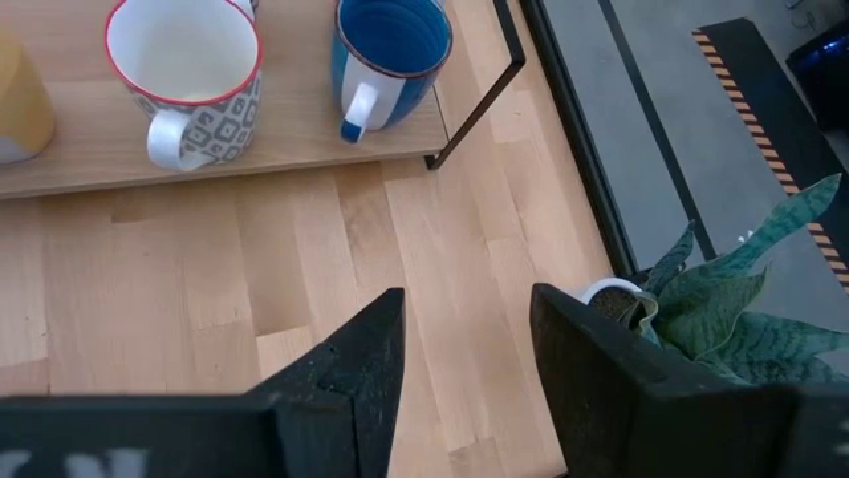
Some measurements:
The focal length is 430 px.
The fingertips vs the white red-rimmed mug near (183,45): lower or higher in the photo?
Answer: lower
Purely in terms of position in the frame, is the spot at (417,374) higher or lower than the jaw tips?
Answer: lower
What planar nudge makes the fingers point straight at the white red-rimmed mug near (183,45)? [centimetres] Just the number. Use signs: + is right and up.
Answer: (-16.2, 7.4)
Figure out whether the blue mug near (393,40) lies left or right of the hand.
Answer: left
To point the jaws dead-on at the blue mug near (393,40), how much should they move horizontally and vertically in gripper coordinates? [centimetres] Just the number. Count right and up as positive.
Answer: (-3.8, 8.2)
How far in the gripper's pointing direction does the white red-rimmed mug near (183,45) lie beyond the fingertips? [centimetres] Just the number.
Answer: 19.5
